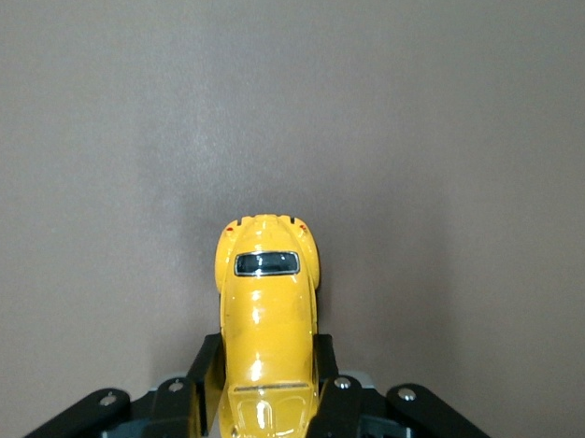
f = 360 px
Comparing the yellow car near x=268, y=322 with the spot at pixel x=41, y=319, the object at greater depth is the spot at pixel x=41, y=319.
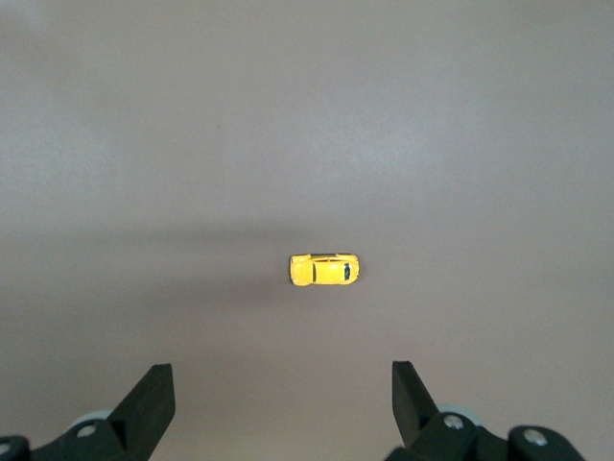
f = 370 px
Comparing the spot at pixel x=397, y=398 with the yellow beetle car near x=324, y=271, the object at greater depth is the yellow beetle car near x=324, y=271.
